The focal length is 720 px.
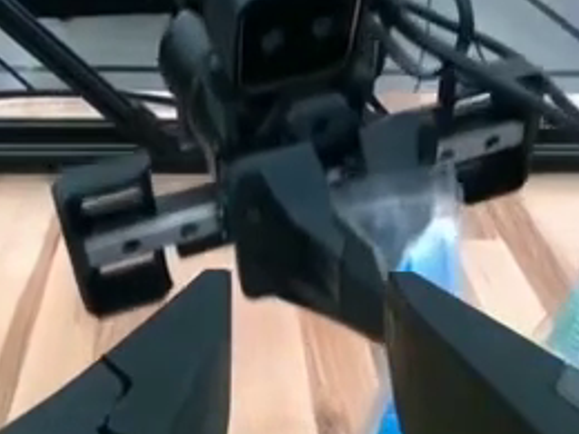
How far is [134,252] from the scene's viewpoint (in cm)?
24.2

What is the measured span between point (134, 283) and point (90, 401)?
0.20m

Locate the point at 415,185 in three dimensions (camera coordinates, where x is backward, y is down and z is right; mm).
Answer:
(-231, -10, 39)

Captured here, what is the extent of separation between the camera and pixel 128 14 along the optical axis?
993mm

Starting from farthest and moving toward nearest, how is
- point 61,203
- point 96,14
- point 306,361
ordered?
point 96,14, point 306,361, point 61,203

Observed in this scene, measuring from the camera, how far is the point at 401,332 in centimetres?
9.4

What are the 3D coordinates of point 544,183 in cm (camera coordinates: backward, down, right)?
(-67.9, -3.1, 23.3)

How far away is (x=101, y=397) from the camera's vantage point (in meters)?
0.07

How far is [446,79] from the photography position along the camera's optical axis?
10.74 inches

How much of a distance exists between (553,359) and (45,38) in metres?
0.57

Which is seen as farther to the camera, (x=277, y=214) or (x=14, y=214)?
(x=14, y=214)

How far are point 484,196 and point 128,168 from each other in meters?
0.15

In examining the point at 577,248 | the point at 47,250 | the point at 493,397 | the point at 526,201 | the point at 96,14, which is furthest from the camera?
the point at 96,14

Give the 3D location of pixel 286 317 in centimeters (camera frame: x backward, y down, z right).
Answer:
(-50.3, 6.8, -0.3)

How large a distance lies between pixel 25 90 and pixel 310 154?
0.60m

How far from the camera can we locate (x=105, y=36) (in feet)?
3.26

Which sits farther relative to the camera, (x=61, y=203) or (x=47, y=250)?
(x=47, y=250)

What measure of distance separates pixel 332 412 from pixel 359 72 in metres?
0.24

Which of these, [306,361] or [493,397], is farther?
[306,361]

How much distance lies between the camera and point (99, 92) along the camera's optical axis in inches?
23.72

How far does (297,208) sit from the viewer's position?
0.23m

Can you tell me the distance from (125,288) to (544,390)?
0.20m

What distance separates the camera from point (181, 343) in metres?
0.08
